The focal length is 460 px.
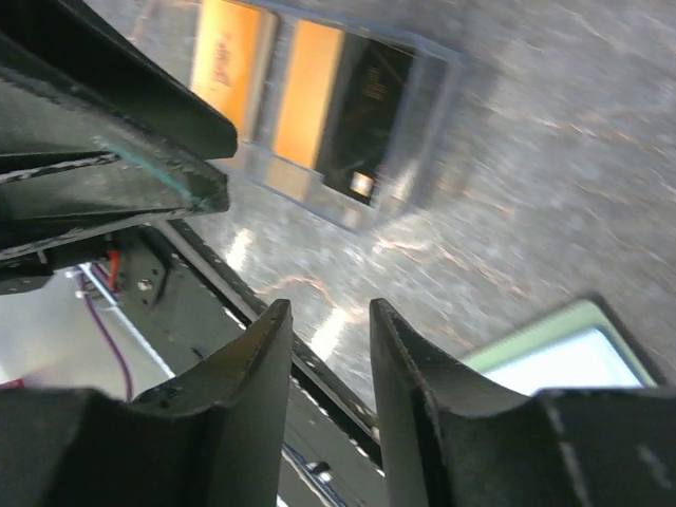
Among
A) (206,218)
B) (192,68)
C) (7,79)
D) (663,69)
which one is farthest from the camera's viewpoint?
(206,218)

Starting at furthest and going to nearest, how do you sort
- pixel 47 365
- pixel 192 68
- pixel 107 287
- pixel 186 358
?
pixel 47 365 → pixel 107 287 → pixel 186 358 → pixel 192 68

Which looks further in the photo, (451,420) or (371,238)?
(371,238)

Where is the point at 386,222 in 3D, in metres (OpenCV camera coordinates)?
(0.030, -0.020, 0.288)

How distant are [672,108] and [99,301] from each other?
0.520 m

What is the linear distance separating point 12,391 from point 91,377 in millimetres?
611

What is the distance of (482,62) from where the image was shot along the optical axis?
23.6 cm

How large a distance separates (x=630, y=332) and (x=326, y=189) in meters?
0.191

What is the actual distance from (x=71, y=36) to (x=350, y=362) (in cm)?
25.7

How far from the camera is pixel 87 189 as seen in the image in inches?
5.37

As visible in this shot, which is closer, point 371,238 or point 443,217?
point 443,217

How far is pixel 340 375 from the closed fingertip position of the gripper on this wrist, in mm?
203

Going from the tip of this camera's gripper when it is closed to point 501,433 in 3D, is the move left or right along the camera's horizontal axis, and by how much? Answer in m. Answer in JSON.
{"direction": "right", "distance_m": 0.018}

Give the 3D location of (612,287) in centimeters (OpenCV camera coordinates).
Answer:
(13.7, 1.7, 22.7)

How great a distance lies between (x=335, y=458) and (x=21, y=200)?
0.303 metres

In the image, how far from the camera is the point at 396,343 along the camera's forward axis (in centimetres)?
10.2

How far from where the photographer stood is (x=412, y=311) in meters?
0.293

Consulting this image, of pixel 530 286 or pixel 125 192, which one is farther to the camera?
pixel 530 286

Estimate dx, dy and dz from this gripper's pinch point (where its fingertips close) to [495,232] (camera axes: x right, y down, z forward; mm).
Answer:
(89, -29, 103)

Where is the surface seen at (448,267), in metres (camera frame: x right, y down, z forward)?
(0.066, 0.009, 0.272)

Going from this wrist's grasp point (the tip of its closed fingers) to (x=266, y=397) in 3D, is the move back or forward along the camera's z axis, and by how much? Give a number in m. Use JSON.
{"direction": "back", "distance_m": 0.053}

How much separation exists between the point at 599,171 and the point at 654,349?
9.1 centimetres

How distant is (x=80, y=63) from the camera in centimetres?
15.0

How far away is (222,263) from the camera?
38.2 cm

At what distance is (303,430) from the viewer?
0.373 meters

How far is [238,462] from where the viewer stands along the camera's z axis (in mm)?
70

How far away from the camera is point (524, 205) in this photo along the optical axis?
9.48 inches
